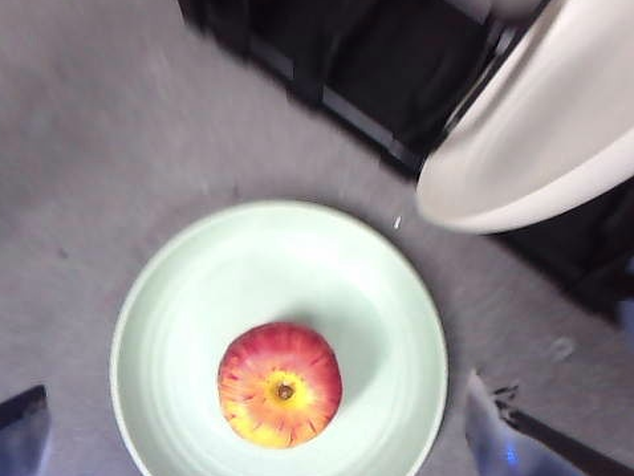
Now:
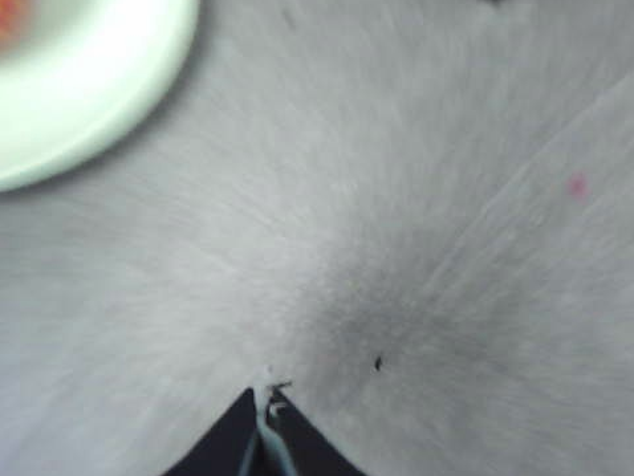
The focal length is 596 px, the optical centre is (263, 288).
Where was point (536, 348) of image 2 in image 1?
out of view
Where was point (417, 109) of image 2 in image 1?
out of view
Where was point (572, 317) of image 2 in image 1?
out of view
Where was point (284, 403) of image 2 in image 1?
on the gripper
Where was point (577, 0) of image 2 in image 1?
out of view
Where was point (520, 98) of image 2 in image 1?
out of view
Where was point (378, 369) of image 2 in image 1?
out of view
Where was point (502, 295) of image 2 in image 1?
out of view
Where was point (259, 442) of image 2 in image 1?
on the gripper
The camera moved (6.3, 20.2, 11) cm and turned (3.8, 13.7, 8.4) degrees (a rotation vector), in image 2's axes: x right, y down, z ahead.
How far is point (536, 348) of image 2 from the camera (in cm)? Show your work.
In image 1: out of view, so can't triangulate
Estimated depth: about 26.6 cm
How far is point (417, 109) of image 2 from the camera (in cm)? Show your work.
In image 1: out of view, so can't triangulate
Estimated depth: about 28.4 cm
